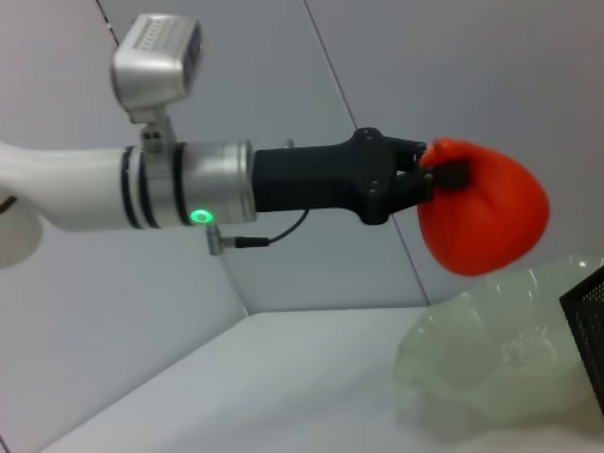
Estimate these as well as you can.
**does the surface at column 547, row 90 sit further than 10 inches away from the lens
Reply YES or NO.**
YES

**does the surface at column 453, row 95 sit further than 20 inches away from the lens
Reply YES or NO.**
YES

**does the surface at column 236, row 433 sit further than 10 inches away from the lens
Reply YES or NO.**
YES

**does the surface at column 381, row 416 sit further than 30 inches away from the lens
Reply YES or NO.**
NO

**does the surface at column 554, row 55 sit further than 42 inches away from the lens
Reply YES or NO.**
NO

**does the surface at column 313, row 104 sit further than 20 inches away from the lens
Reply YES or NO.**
YES

